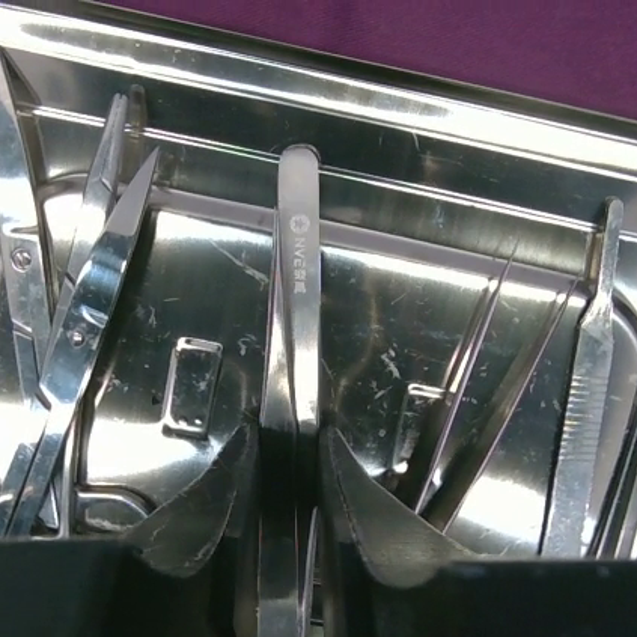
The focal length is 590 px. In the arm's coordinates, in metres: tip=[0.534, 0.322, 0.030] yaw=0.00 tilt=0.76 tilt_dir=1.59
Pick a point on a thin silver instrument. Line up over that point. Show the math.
Thin silver instrument: at (572, 485)
Where the gripper would land: (289, 441)
Gap right in the image: about 0.074 m
Gap up in the image: about -0.012 m
Image right, in the arm's axes = (cos(yaw), sin(yaw)) = (cos(0.00), sin(0.00)) = (1.000, 0.000)
Image up, in the arm's axes = (-sin(yaw), cos(yaw)) = (0.000, 1.000)
Move = gap right * image right + gap up * image up = 0.074 * (1.000, 0.000) + (-0.012) * (0.000, 1.000) = (0.074, -0.012) m
Goal = tip + move = (0.534, 0.322) + (0.074, -0.012) = (0.608, 0.310) m
Length of the move = sqrt(0.074^2 + (-0.012)^2) = 0.075 m
Lined up before moving (within 0.02 m)? 0.075 >= 0.02, so no
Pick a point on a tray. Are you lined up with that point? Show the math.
Tray: at (444, 176)
Where the gripper would land: (289, 441)
Gap right in the image: about 0.037 m
Gap up in the image: about 0.065 m
Image right, in the arm's axes = (cos(yaw), sin(yaw)) = (cos(0.00), sin(0.00)) = (1.000, 0.000)
Image up, in the arm's axes = (-sin(yaw), cos(yaw)) = (0.000, 1.000)
Move = gap right * image right + gap up * image up = 0.037 * (1.000, 0.000) + 0.065 * (0.000, 1.000) = (0.037, 0.065) m
Goal = tip + move = (0.534, 0.322) + (0.037, 0.065) = (0.571, 0.387) m
Length of the move = sqrt(0.037^2 + 0.065^2) = 0.075 m
Lined up (within 0.02 m)? 0.075 >= 0.02, so no
